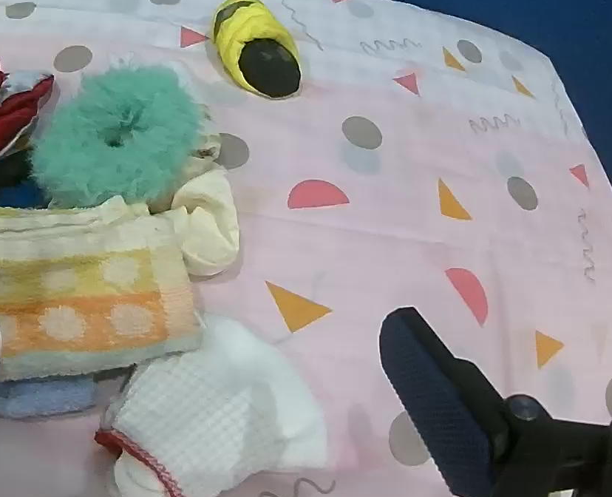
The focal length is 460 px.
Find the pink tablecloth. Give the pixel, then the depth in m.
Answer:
[452,270], 0.276 m

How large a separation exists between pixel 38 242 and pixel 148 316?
2.05 inches

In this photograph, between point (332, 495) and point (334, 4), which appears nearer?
point (332, 495)

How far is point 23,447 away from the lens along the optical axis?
163 millimetres

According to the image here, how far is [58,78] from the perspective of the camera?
27.7 centimetres

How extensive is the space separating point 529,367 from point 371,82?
0.808 feet

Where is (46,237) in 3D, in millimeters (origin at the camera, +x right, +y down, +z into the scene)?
(-97, -2, 153)

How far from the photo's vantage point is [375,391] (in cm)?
22.5

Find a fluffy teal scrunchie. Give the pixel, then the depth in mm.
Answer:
(116,148), 197 mm

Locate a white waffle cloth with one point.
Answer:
(216, 425)

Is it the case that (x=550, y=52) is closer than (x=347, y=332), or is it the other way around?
(x=347, y=332)

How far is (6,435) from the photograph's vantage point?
0.16 m

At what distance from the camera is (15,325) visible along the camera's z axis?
0.477ft

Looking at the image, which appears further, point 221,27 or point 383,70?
point 383,70

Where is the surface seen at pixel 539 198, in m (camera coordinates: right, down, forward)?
(0.193, -0.032, 0.336)

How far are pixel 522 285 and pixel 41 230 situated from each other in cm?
28.4

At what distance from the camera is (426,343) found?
0.10 meters

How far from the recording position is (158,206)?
21.4 cm

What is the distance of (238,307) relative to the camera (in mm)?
229

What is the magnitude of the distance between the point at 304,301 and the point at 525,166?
0.24 metres
